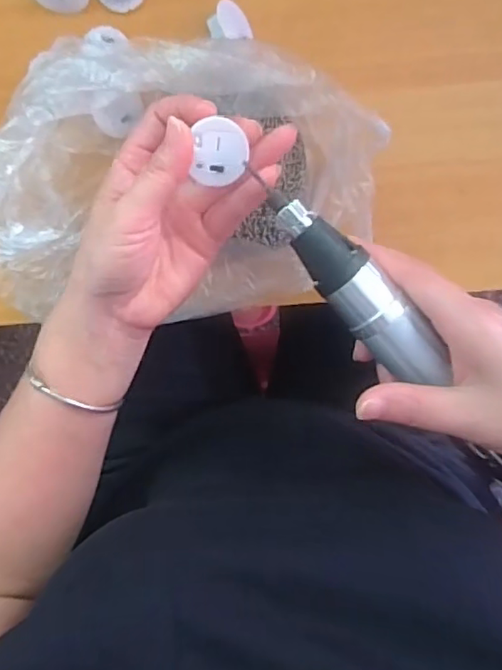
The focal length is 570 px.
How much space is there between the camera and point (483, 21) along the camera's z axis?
0.35 meters

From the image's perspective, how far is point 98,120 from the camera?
342 millimetres

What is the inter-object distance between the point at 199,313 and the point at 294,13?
0.19 m

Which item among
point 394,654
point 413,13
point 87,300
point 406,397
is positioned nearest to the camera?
point 394,654

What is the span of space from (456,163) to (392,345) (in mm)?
159

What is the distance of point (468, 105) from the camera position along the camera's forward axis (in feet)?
1.18

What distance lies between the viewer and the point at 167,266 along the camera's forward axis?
311 mm

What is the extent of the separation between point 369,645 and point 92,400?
191mm

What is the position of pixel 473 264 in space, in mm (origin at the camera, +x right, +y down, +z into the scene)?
(147, -46, 378)

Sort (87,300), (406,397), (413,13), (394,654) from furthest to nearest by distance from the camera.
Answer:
(413,13) → (87,300) → (406,397) → (394,654)

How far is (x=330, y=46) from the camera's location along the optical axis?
356 mm

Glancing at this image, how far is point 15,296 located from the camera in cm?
36.0

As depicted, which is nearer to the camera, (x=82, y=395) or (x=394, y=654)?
(x=394, y=654)

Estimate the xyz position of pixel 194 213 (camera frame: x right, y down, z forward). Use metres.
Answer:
(-0.031, -0.066, 0.309)

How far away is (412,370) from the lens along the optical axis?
271 millimetres

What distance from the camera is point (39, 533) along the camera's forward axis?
0.33m

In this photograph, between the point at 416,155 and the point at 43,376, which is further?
the point at 416,155

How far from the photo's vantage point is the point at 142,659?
8.47 inches

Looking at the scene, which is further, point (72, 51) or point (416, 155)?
point (416, 155)

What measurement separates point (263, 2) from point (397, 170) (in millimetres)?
132

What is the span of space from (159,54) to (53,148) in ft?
0.29

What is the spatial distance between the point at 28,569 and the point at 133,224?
20.8 centimetres

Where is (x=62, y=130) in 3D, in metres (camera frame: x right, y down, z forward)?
(-0.113, -0.122, 0.339)
